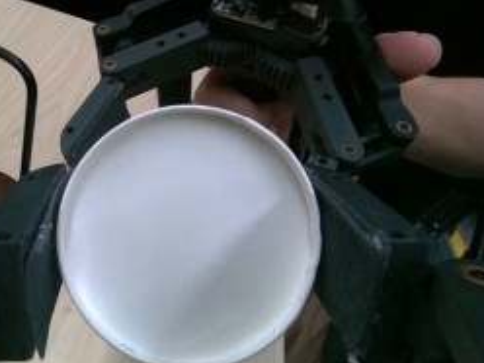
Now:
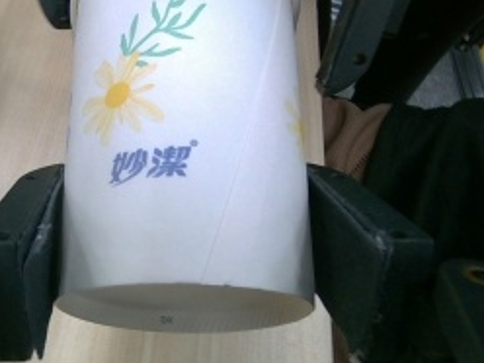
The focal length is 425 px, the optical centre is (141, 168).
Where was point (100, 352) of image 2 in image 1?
out of view
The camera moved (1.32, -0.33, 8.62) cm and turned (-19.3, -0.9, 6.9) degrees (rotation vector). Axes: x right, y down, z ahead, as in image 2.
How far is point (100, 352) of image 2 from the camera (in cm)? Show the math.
In image 1: out of view, so can't triangulate
Estimated depth ≈ 17.8 cm
